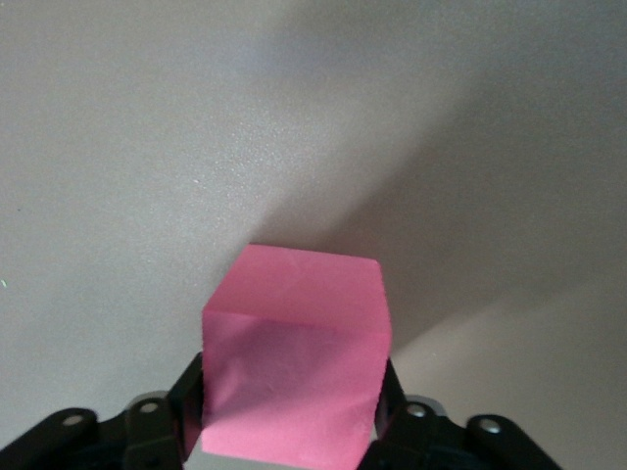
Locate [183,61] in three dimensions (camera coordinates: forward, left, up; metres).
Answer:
(0.148, 0.052, 0.070)

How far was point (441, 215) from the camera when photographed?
0.520 feet

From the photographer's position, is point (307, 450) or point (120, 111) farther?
point (120, 111)

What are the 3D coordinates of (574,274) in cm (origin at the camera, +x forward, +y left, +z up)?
(16.1, -11.1, -1.5)

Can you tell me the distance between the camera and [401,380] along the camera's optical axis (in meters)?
0.19

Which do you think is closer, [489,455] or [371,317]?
[489,455]

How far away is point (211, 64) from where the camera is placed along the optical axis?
0.483 ft

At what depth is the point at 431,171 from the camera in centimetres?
15.3

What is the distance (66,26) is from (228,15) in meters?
0.07

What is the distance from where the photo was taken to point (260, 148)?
0.512 feet

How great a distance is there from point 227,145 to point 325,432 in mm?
116

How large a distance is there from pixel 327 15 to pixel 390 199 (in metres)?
0.07

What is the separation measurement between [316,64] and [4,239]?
0.17 m

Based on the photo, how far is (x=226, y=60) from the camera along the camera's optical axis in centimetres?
14.6

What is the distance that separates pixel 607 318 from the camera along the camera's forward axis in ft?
0.55

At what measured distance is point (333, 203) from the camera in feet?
0.53

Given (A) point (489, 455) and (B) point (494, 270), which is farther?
(B) point (494, 270)

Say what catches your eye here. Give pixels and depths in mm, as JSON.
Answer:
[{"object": "pink block", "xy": [294, 356], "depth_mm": 121}]
